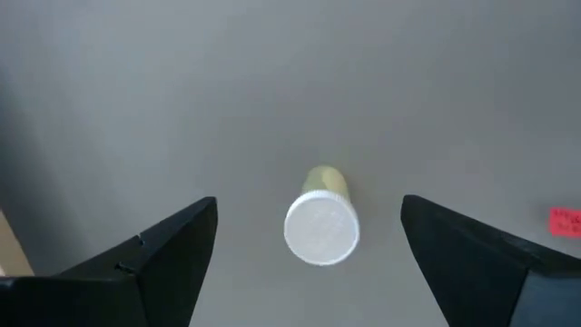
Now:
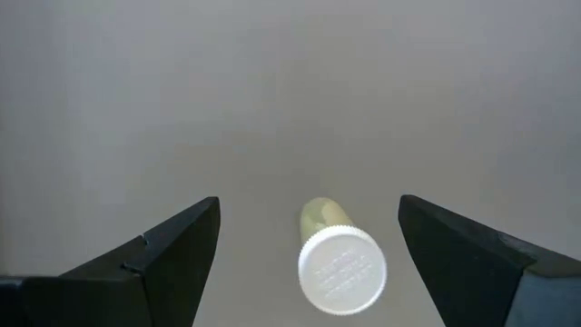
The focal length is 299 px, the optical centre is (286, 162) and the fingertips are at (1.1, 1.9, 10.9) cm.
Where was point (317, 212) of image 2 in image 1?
[318, 180]
